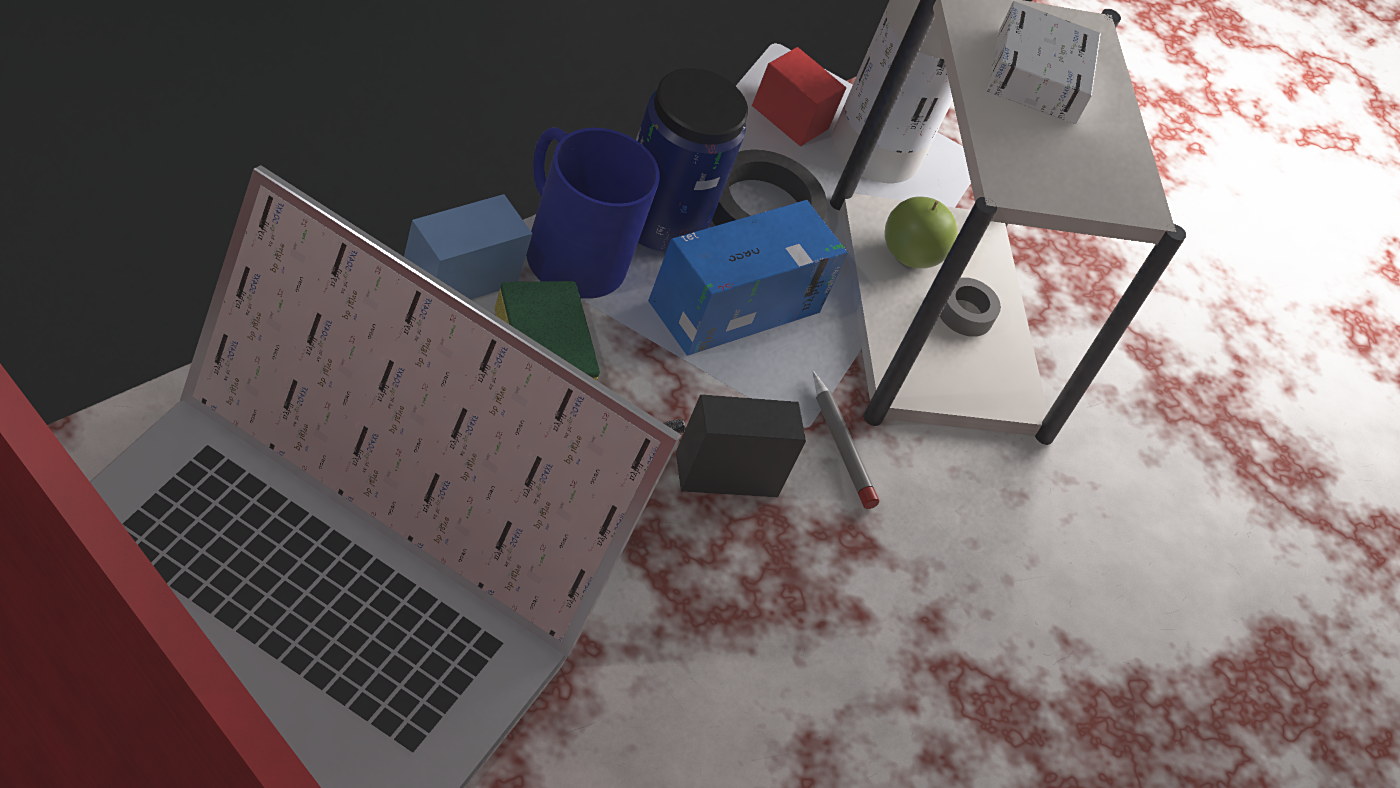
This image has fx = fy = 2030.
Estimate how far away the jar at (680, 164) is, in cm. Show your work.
Real size ≈ 15.9 cm
Edge pixels: (653, 249), (711, 72)
Size in the image = √((711 − 653)² + (249 − 72)²) = 186 px
Distance = focal length × real size ÷ size in the image = 2030 × 15.9 ÷ 186 = 173.5 cm
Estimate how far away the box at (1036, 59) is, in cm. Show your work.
Real size ≈ 8.1 cm
Edge pixels: (996, 44), (1093, 80)
Size in the image = √((1093 − 996)² + (80 − 44)²) = 103 px
Distance = focal length × real size ÷ size in the image = 2030 × 8.1 ÷ 103 = 159.6 cm
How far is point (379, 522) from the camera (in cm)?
147.2
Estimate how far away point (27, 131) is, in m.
2.685
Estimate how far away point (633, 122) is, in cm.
300.7
